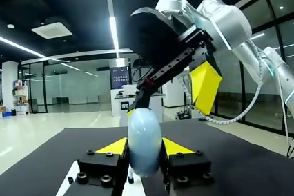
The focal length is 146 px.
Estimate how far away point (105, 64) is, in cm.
490.4
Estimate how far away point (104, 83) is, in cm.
485.9
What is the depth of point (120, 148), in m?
0.09
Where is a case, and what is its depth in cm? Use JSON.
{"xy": [143, 144], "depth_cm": 9.7}
